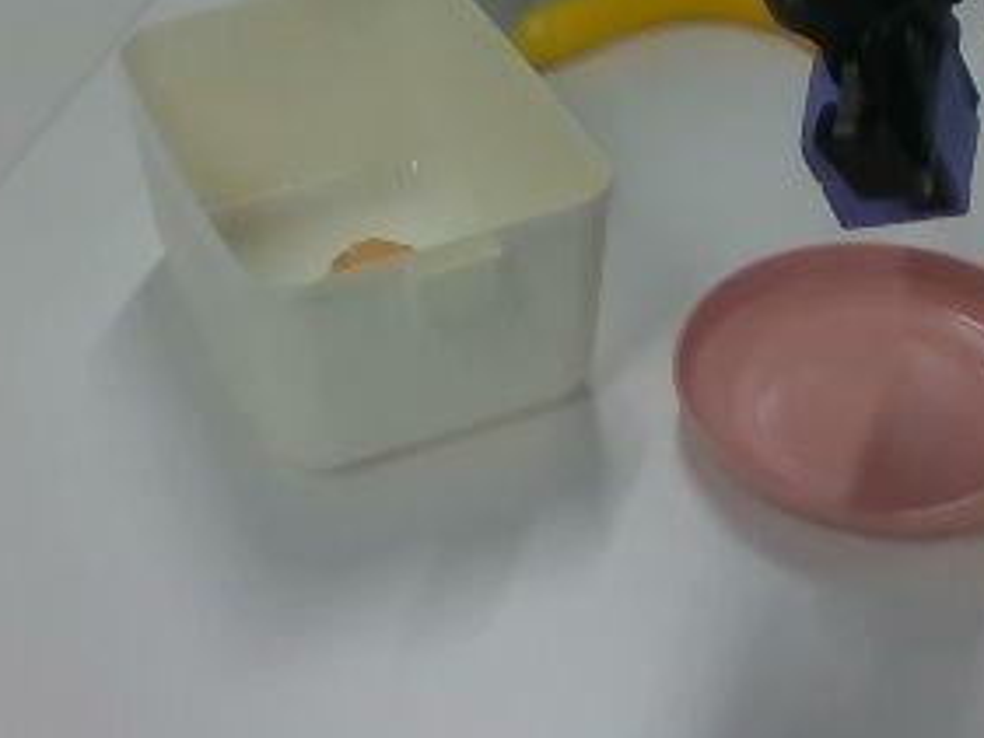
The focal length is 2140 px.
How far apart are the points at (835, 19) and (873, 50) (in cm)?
2.6
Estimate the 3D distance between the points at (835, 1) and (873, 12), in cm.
1.7
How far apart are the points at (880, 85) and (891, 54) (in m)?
0.016
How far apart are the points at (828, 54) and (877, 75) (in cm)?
2.1
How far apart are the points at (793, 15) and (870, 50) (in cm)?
3.5
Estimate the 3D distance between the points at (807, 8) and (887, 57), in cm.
4.9
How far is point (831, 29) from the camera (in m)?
0.847
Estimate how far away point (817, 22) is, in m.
0.847
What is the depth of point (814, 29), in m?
0.852
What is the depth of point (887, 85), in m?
0.868
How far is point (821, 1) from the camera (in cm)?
83.6
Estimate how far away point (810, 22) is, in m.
0.849
